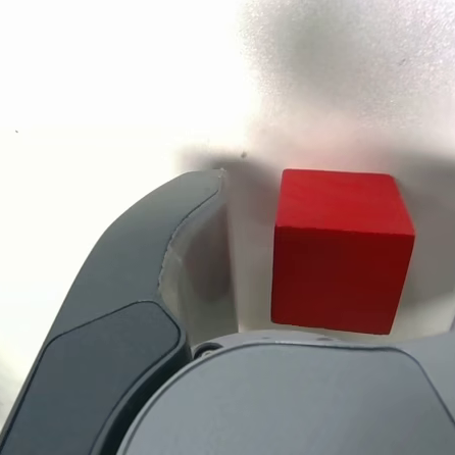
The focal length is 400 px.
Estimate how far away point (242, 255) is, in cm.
17.4
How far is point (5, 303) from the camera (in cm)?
21.8
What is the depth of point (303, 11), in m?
0.123
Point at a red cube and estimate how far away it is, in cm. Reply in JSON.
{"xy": [343, 230], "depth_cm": 11.2}
